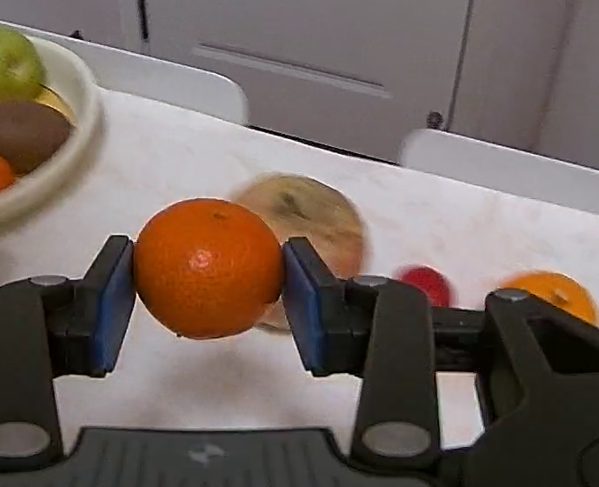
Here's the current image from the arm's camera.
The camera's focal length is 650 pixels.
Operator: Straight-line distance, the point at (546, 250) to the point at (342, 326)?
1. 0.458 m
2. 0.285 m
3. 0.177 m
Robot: 2
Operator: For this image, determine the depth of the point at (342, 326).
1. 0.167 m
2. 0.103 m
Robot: 2
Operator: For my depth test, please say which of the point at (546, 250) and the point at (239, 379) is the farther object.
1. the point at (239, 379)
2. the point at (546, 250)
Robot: 2
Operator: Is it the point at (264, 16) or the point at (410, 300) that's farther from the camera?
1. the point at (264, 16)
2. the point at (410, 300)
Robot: 1
